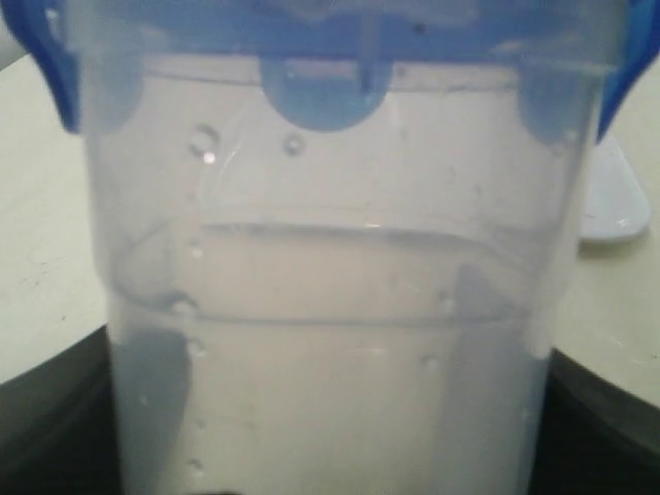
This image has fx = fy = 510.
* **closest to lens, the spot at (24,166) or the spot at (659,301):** spot at (659,301)
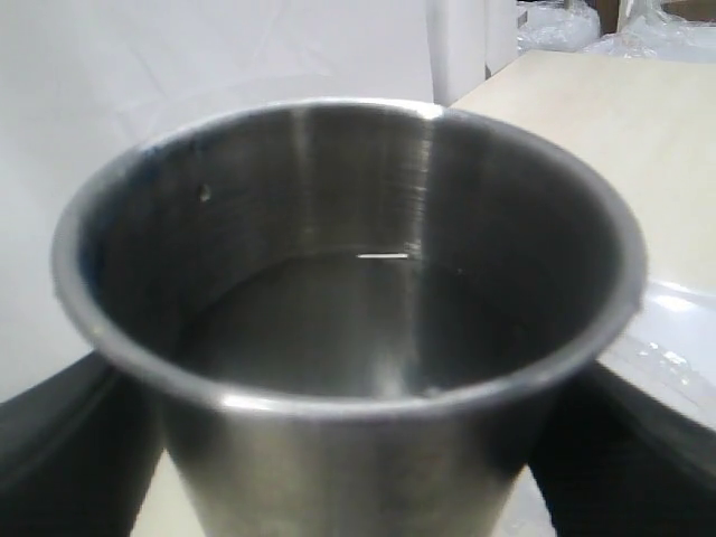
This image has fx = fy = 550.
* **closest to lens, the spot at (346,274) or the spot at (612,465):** spot at (612,465)
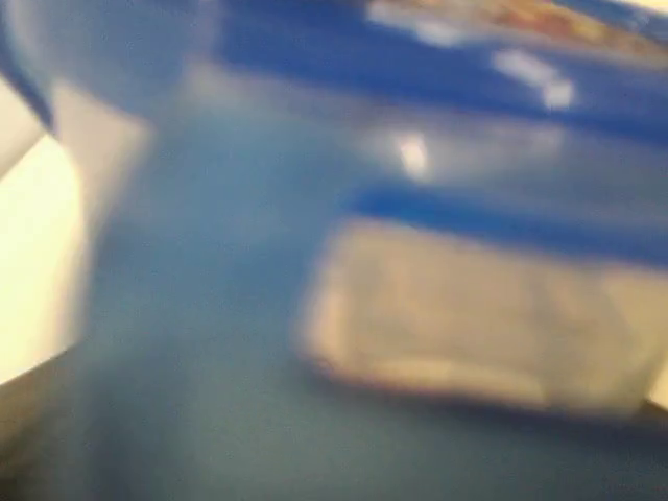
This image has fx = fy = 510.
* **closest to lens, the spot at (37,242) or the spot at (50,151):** spot at (37,242)
